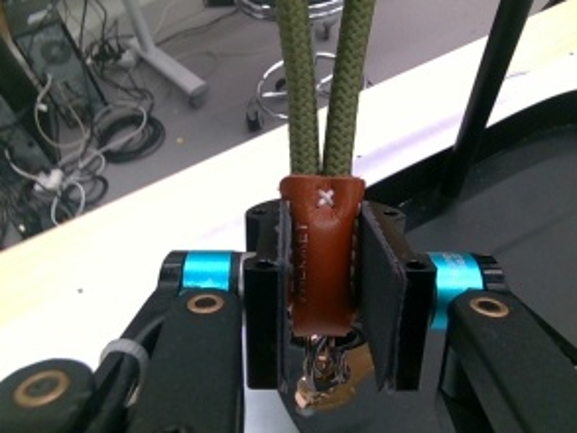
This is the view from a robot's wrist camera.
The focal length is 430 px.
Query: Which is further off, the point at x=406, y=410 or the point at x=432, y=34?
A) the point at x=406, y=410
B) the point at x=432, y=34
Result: B) the point at x=432, y=34
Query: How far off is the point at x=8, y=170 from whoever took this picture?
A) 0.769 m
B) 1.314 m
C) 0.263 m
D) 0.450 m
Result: B) 1.314 m
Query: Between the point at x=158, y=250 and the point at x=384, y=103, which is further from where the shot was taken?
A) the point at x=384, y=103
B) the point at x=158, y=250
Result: A) the point at x=384, y=103
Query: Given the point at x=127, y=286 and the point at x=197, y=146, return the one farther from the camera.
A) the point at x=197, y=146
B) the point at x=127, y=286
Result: A) the point at x=197, y=146
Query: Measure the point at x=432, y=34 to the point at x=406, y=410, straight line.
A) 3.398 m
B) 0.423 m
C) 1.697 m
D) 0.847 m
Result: C) 1.697 m
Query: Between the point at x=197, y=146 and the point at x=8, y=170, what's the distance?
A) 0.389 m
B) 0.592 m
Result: B) 0.592 m
